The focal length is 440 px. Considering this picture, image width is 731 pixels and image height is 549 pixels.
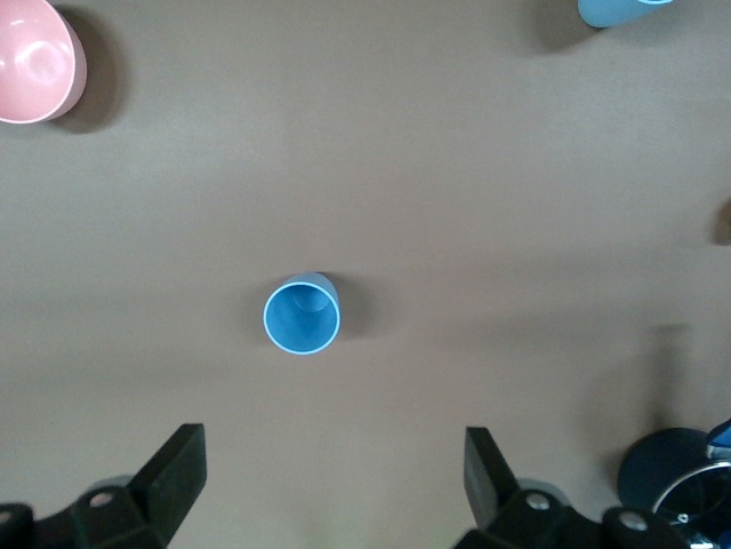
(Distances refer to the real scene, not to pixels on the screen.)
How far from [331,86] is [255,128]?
0.331 ft

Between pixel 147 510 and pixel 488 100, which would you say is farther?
pixel 488 100

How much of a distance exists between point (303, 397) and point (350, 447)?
9.7cm

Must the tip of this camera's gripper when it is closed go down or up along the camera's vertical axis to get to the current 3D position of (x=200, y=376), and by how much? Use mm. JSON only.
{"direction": "down", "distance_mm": 74}

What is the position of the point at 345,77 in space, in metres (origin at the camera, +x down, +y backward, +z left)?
(-0.225, -0.498, 0.026)

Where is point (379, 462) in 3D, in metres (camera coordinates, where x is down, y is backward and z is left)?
(0.257, -0.609, -0.016)

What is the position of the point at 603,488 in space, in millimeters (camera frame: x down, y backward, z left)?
(298, -613, -329)

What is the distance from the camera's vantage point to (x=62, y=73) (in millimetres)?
497

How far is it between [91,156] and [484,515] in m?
0.58

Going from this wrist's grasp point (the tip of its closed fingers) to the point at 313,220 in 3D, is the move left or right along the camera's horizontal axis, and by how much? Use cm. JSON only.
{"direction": "left", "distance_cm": 5.5}

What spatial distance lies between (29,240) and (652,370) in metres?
0.81

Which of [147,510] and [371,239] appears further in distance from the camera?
[371,239]

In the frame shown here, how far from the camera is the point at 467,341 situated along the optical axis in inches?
22.32

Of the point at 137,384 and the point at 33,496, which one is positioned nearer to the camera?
the point at 137,384

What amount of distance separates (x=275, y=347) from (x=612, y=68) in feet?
1.70

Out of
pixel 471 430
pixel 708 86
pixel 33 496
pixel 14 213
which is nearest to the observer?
pixel 471 430

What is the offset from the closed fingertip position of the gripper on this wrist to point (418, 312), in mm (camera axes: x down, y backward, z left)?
(-14, -396, -74)

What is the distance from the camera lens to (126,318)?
22.36 inches

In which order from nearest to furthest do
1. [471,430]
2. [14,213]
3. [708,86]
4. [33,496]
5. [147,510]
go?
1. [147,510]
2. [471,430]
3. [708,86]
4. [14,213]
5. [33,496]

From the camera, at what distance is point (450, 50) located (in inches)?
19.31

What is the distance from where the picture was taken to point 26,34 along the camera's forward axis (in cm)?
48.8

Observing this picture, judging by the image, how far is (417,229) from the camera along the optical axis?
536mm

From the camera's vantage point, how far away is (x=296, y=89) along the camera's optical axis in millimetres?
502

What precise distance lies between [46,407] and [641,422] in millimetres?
809

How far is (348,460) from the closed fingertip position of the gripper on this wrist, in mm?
486

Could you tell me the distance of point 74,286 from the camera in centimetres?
55.9

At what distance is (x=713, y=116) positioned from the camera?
1.644 feet
